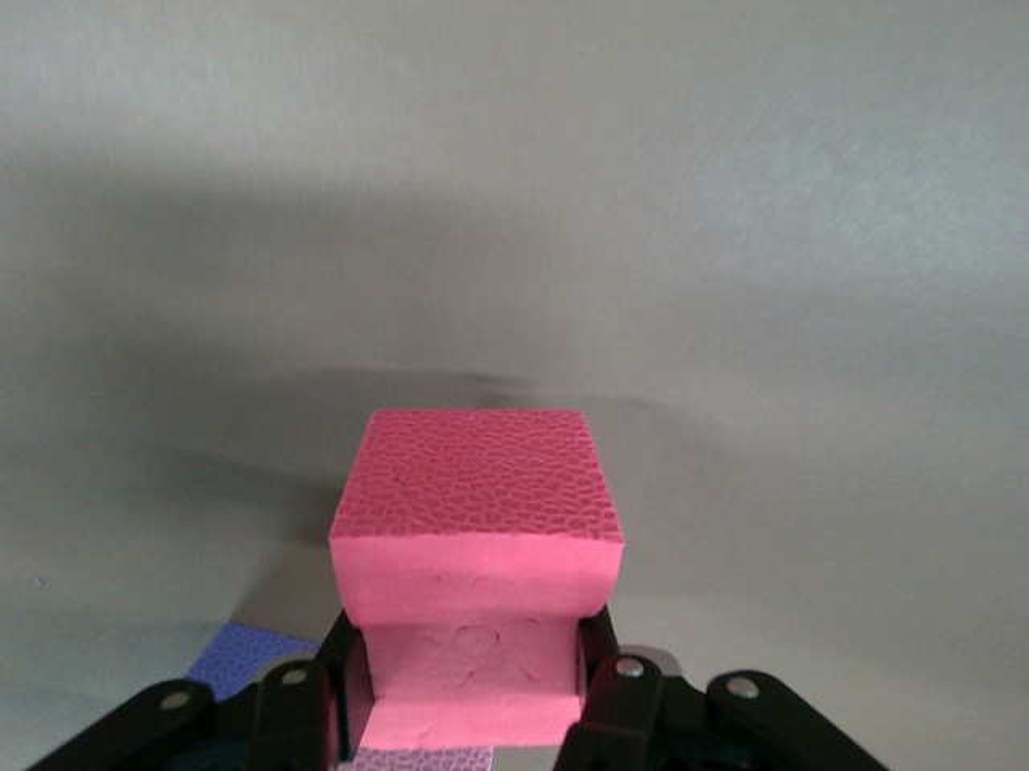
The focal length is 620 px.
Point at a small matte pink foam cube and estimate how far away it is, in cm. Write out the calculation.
Location: (476, 538)
Edge pixels: (338, 579), (614, 579)
Size in the image = 614 - 338 = 276 px
True size ~ 5.6 cm
Distance from the camera = focal length * true size / size in the image = 620 * 5.6 / 276 = 12.6 cm
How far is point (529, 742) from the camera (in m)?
0.144
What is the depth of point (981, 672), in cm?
24.6
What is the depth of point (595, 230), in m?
0.210
